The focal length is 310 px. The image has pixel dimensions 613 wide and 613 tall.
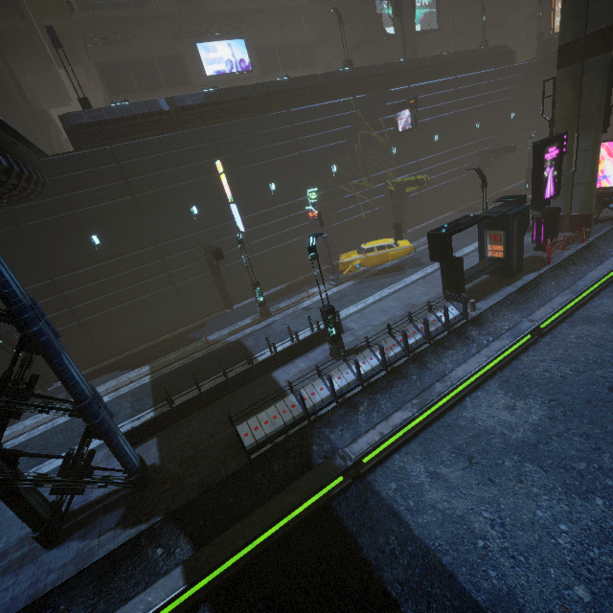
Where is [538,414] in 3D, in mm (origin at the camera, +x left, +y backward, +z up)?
(-7507, -9906, -3483)

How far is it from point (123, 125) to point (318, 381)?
19.0m

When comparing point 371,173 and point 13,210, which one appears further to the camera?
point 371,173

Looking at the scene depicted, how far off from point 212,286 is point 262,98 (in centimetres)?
1377

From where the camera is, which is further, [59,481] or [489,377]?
[489,377]

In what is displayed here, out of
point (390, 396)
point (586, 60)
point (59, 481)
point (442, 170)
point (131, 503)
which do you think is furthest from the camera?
point (442, 170)

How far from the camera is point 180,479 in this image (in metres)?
9.91

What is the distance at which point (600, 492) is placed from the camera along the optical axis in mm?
7566

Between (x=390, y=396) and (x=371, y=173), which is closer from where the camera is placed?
(x=390, y=396)

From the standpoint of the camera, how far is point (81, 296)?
61.6ft

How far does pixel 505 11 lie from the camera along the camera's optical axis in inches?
1710

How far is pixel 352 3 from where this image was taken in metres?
34.2

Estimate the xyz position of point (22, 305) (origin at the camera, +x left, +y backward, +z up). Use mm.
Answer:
(6804, -7344, 34)

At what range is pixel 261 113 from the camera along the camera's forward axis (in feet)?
70.8

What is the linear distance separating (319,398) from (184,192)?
645 inches

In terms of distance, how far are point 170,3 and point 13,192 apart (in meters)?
28.8

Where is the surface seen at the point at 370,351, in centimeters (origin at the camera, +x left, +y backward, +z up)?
(-257, -1234, -183)

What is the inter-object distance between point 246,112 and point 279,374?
728 inches

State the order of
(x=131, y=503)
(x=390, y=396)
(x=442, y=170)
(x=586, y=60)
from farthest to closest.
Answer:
(x=442, y=170), (x=586, y=60), (x=390, y=396), (x=131, y=503)

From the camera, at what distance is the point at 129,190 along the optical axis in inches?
747

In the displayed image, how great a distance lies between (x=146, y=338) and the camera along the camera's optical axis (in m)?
21.3

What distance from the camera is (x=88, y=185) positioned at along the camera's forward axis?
17672 millimetres

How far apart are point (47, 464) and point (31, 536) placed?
15.0 ft
